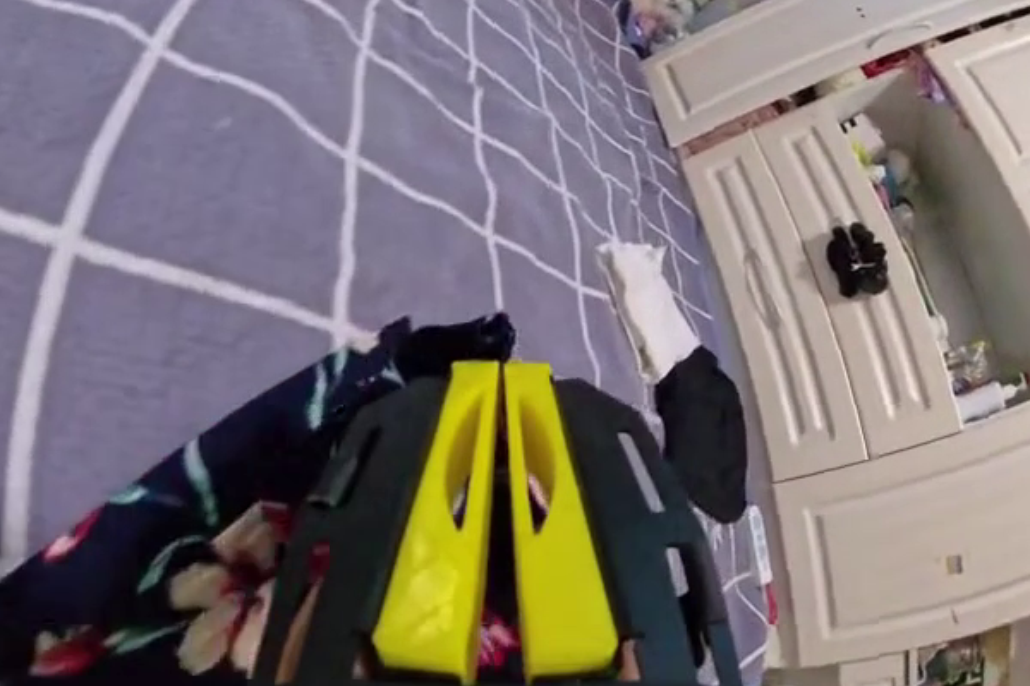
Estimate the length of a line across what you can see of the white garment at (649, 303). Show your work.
Physical size ≈ 23.1 cm
Edge pixels: (627, 244), (673, 368)
Size in pixels = √((673 − 627)² + (368 − 244)²) = 132 px
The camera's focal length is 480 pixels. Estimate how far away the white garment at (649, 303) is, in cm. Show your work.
Depth = focal length × physical size / size in pixels = 480 × 23.1 / 132 = 84.0 cm
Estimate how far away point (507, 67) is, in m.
0.70
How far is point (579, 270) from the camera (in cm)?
66.5
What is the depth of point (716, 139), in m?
1.29
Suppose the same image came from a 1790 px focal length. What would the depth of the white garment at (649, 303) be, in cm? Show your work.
Depth = focal length × physical size / size in pixels = 1790 × 23.1 / 132 = 313.2 cm
